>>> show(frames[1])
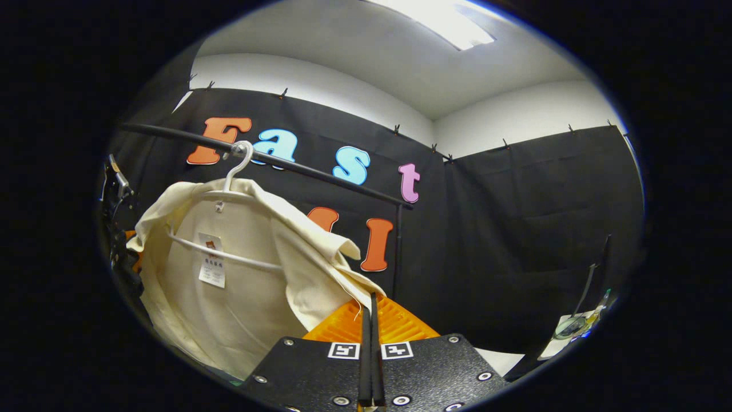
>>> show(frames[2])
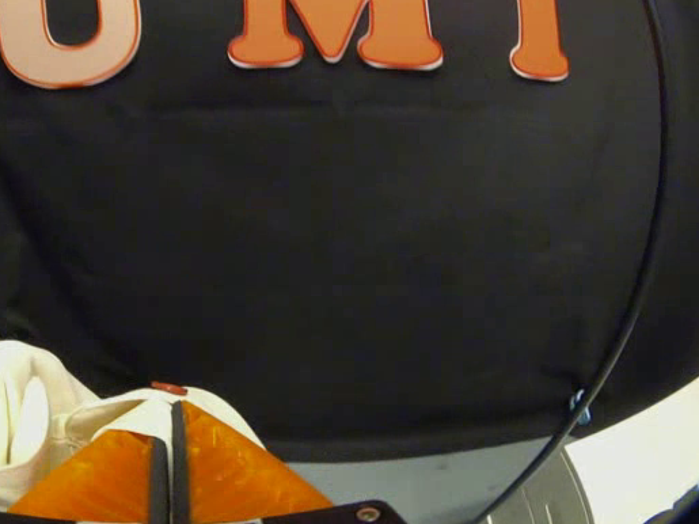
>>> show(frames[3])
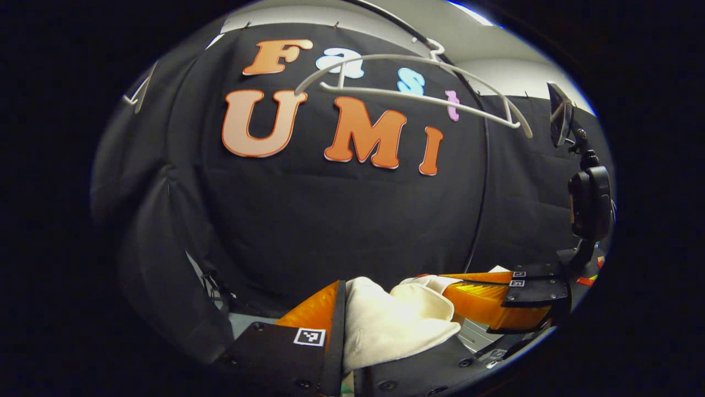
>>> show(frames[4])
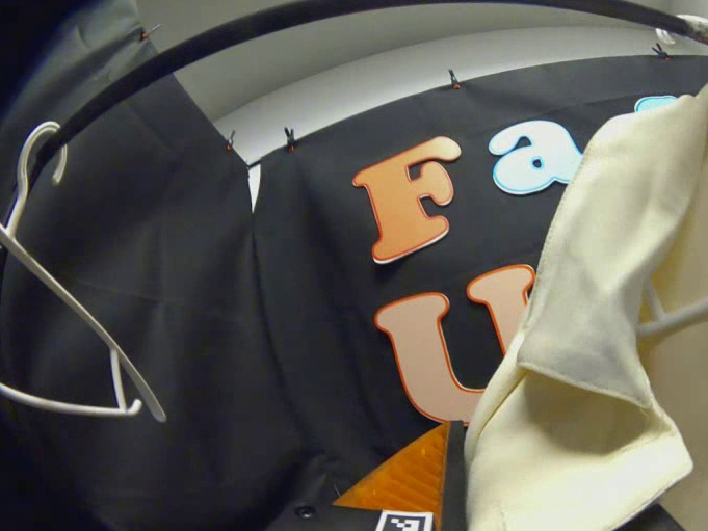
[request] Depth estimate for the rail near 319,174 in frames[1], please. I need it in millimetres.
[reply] 357
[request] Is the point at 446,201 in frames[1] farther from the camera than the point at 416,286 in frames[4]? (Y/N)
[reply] Y
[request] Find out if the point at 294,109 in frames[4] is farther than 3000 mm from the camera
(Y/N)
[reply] N
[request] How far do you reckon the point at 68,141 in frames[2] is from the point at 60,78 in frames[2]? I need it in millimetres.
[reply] 136
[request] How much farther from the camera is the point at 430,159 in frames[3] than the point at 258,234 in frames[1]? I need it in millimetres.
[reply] 524
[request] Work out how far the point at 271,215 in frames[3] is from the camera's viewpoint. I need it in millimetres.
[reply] 640
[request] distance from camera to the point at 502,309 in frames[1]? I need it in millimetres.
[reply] 763
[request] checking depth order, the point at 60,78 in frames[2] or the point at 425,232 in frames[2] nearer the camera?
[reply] point at 60,78 in frames[2]
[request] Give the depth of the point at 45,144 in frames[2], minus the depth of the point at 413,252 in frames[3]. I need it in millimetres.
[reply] -239
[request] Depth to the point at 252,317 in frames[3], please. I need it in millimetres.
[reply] 734
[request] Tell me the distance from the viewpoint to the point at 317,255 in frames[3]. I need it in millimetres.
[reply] 731
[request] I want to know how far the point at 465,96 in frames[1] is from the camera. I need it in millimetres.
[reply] 1819
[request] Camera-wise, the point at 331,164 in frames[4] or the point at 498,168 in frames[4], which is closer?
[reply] point at 498,168 in frames[4]
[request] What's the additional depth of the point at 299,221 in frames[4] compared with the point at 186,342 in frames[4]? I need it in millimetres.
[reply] 336
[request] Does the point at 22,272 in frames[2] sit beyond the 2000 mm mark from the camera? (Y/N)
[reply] N
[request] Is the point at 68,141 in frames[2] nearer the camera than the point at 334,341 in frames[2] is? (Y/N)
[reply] Y
